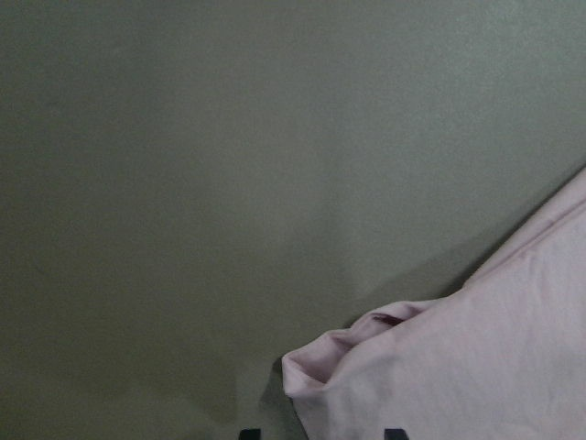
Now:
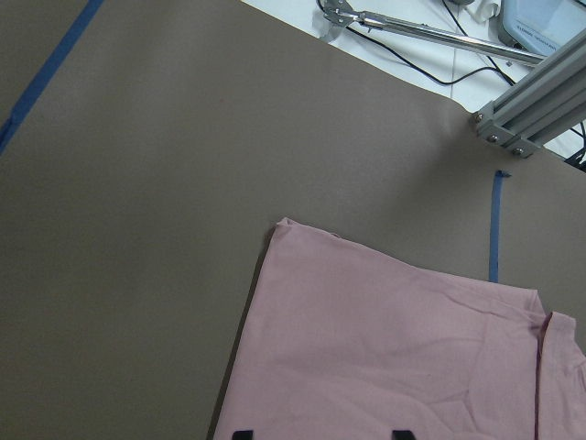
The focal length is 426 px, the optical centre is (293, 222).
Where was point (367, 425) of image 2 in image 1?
out of view
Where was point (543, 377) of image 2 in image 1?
out of view
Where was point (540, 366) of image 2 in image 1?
out of view
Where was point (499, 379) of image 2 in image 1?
out of view
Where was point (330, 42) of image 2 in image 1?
out of view
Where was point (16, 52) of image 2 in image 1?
out of view
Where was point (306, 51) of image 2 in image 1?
out of view
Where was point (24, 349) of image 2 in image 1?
out of view
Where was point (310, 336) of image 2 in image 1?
out of view
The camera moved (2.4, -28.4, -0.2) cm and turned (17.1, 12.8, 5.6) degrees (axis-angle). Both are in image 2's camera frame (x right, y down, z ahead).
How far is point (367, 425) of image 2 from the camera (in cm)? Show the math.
Same point in image 1: out of view, so can't triangulate
Depth by eye ~ 29.7 cm
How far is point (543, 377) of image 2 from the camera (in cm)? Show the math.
Same point in image 1: out of view, so can't triangulate
Depth by eye ~ 36.3 cm
